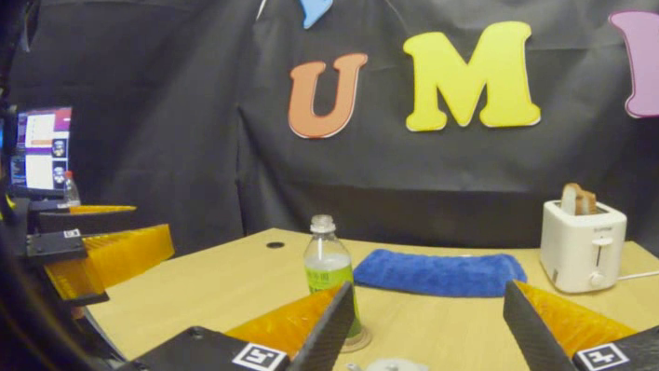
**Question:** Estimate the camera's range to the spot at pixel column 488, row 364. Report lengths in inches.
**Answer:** 11.7

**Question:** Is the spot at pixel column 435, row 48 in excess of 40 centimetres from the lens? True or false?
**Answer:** True.

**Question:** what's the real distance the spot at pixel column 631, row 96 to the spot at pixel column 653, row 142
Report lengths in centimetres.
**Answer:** 13.8

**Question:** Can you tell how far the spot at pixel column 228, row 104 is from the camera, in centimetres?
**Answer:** 124.4

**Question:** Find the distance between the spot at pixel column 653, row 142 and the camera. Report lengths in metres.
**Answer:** 0.394

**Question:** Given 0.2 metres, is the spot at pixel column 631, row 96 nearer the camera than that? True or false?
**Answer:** False.

